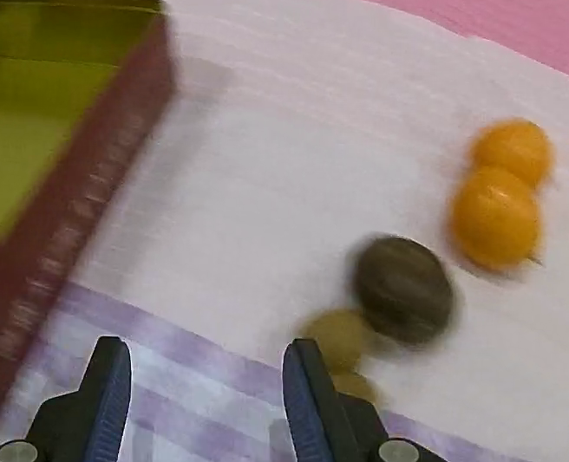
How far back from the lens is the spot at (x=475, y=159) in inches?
~8.6in.

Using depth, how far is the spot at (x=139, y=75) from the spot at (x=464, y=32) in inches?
~8.3in.

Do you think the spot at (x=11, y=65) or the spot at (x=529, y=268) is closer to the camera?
The spot at (x=529, y=268).

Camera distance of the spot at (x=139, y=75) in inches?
~8.4in.

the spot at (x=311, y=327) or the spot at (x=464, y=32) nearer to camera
The spot at (x=311, y=327).

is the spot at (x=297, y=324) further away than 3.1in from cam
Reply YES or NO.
YES.

